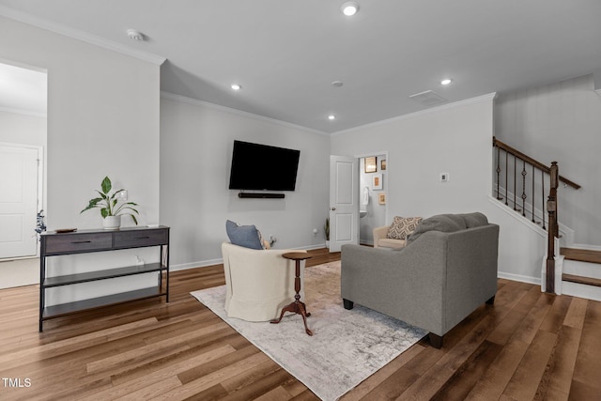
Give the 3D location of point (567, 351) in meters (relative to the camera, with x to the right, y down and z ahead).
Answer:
(2.03, 1.15, 2.09)

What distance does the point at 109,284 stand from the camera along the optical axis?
2.98 m

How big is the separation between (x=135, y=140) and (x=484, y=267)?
12.8 feet

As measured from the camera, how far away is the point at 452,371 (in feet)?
6.08

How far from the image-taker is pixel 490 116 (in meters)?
4.21

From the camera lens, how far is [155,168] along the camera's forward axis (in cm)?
321

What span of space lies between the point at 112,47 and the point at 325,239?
5.17 metres

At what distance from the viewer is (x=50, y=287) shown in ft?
8.32

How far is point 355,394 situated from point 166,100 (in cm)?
447

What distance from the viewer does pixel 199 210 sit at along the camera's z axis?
4.62 metres

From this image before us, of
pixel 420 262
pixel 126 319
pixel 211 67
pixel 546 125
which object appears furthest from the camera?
pixel 546 125

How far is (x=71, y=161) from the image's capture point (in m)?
2.74

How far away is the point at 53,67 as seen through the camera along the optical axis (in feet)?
8.75

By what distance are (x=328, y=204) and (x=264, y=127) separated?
93.8 inches

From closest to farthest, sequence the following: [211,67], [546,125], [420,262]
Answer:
[420,262]
[211,67]
[546,125]

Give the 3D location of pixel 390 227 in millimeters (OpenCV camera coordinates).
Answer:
(1639, 498, 5035)

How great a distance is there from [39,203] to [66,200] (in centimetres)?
360

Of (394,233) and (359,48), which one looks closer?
(359,48)

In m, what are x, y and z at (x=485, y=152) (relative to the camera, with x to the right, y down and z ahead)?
(2.87, -0.74, 4.27)

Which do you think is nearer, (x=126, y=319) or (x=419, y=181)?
(x=126, y=319)

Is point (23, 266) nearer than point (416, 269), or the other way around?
point (416, 269)

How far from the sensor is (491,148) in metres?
4.21

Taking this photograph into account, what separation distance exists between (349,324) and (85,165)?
10.0ft
